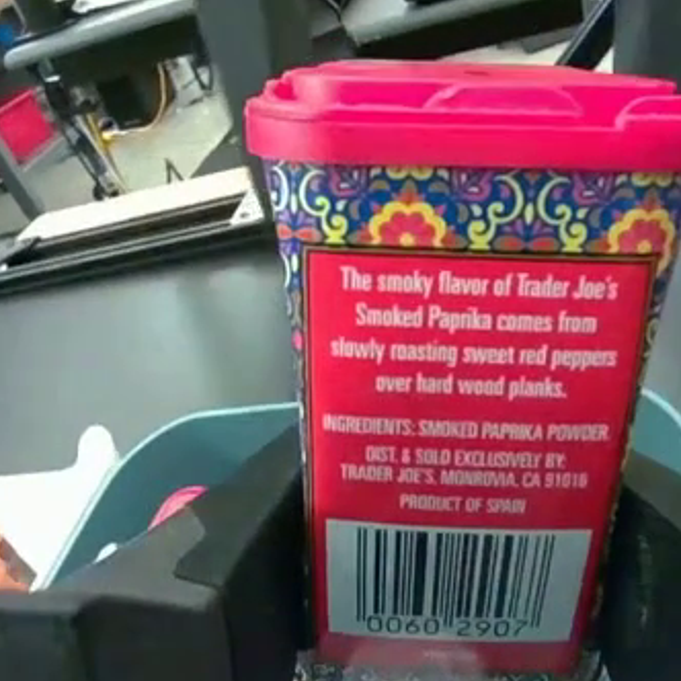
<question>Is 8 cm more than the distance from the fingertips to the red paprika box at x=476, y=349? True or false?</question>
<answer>True</answer>
